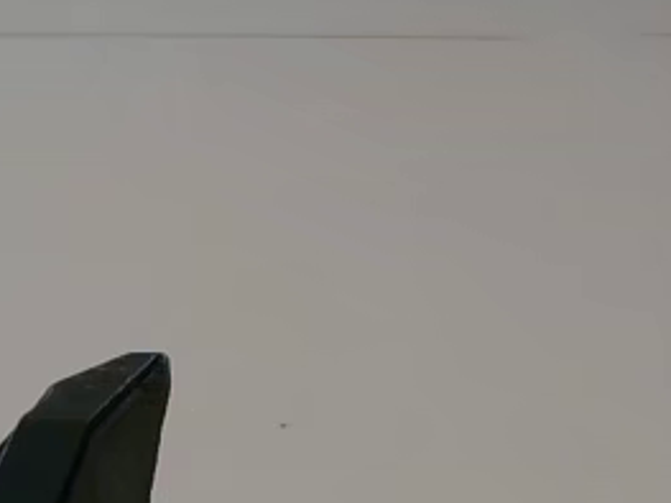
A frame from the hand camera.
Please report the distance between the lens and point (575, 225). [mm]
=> 289
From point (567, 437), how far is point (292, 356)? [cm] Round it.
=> 7
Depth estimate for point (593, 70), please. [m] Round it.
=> 0.37
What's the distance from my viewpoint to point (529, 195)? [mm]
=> 302
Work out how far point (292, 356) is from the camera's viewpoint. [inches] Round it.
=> 10
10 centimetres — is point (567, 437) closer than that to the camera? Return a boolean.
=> False
